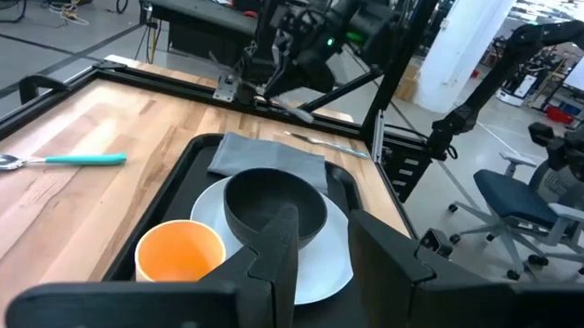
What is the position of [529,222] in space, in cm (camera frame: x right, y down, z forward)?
(147.8, 36.4, 182.8)

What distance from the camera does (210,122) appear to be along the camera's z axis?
747mm

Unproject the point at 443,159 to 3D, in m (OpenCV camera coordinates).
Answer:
(0.479, -0.015, 0.944)

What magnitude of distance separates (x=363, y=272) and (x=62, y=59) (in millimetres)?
3367

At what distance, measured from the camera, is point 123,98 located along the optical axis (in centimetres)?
72.0

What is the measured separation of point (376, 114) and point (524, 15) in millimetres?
5403

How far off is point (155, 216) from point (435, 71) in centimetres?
453.5

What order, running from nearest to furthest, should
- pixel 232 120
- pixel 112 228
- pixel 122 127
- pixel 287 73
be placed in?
pixel 112 228
pixel 287 73
pixel 122 127
pixel 232 120

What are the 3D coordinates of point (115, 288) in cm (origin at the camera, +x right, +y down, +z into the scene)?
(-2.1, 1.5, 3.5)

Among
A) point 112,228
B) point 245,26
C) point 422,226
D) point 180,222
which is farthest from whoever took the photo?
point 422,226

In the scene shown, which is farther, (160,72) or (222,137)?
(160,72)

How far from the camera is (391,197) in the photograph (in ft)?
2.243

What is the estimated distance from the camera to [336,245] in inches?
18.60

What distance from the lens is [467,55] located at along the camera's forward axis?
3875mm

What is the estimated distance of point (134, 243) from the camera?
1.244 feet

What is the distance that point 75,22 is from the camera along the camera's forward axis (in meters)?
3.332

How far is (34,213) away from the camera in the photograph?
395mm

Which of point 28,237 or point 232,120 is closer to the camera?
point 28,237

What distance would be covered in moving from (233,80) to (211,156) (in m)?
0.401

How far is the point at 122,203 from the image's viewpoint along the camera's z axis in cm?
44.7

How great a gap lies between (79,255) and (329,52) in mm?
431

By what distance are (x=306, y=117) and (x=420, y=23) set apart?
14.64 inches

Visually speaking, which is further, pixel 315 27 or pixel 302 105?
pixel 302 105
